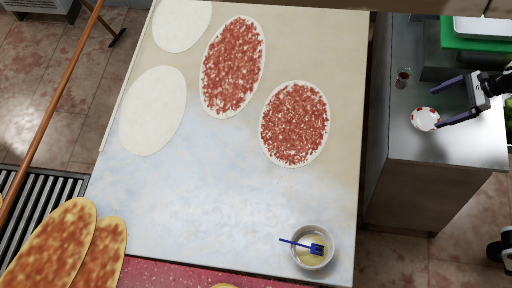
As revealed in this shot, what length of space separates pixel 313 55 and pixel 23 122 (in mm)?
1971

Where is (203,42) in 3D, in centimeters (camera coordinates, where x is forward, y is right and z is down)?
(181.0, -20.8, -40.2)

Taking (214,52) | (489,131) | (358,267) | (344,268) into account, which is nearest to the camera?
(344,268)

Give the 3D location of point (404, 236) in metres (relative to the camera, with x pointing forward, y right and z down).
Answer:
(2.281, 0.741, 0.462)

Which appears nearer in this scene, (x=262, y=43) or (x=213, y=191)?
(x=213, y=191)

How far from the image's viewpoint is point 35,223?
1499mm

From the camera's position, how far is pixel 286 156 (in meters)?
1.537

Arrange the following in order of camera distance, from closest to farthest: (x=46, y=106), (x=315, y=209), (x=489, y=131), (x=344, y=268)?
(x=344, y=268)
(x=315, y=209)
(x=489, y=131)
(x=46, y=106)

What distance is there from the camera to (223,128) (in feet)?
5.291

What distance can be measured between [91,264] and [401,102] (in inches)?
47.51

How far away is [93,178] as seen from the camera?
155.9 centimetres

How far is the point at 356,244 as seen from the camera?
2281mm

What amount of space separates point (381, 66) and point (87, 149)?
170.7 cm

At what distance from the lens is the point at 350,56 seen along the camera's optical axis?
171.9 cm

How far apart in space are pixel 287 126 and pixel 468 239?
4.135 ft

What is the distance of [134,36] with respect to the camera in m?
3.067

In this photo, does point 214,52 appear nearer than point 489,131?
No

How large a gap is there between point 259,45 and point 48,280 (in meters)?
1.094

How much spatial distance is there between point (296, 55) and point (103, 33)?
1854 mm

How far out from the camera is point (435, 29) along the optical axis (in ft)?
5.671

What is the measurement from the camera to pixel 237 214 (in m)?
1.456

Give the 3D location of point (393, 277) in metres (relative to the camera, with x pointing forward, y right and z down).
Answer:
(2.192, 0.659, 0.640)

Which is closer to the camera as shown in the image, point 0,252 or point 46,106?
point 0,252
